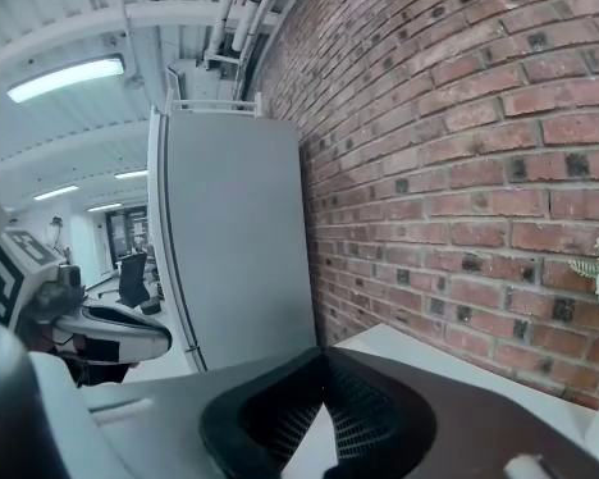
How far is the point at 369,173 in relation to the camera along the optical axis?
53.3cm

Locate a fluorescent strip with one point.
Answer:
(65,76)

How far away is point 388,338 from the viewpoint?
45.3 cm

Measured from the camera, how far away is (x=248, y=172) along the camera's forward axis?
27.48 inches

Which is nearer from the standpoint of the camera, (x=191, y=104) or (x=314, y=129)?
(x=314, y=129)

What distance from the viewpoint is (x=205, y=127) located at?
61.7 cm

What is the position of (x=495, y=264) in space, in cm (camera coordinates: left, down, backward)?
(-36.0, 3.9, -24.7)

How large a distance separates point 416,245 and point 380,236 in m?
0.119

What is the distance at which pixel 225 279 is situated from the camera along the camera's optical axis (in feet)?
2.199

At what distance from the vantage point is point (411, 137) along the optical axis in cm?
38.8

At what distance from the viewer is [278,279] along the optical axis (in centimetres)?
76.0

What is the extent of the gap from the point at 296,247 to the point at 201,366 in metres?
0.601

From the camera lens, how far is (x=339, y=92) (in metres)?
0.602

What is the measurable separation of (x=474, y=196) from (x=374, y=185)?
0.911 feet

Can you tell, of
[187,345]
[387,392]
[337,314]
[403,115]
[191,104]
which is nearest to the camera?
[387,392]

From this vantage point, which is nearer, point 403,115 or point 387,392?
point 387,392

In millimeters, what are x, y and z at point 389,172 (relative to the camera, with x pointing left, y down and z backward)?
(-233, -182, -464)

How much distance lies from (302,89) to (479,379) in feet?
4.062
